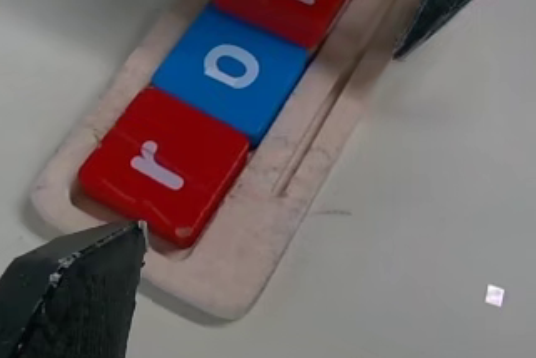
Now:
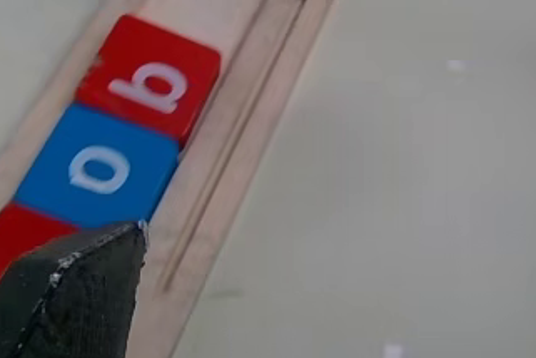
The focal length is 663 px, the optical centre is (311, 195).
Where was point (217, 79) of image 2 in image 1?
[342, 5]
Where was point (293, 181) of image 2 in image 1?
[408, 109]
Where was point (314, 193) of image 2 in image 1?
[429, 123]
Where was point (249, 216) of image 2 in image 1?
[364, 137]
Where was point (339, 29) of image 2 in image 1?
out of view
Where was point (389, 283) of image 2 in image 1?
[498, 217]
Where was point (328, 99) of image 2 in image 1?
[447, 36]
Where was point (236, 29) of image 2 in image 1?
out of view
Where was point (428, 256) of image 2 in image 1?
out of view
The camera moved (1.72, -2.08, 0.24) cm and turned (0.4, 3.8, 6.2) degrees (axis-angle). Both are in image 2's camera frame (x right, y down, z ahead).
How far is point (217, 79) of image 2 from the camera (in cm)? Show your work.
In image 1: (342, 5)
Lens distortion: small
Without the rotation = (342, 5) rotated by (-0.4, -3.8, -6.2) degrees = (278, 10)
Disparity in y = 10 − 79 = -69 px
Pixels from centre = 10 − 195 = -185 px
Depth = (focal length × move down − pixels from centre × move ahead) / disparity = (663 × (-2.08) − (-185) × 0.24) / (-69) = (-1379.04 − (-44.4)) / (-69) = -1334.64 / (-69) = 19.3 cm
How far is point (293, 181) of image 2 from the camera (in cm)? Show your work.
In image 1: (408, 109)
Lens distortion: small
Without the rotation = (408, 109) rotated by (-0.4, -3.8, -6.2) degrees = (354, 107)
Disparity in y = 107 − 181 = -74 px
Pixels from centre = 107 − 195 = -88 px
Depth = (focal length × move down − pixels from centre × move ahead) / disparity = (663 × (-2.08) − (-88) × 0.24) / (-74) = (-1379.04 − (-21.12)) / (-74) = -1357.92 / (-74) = 18.4 cm
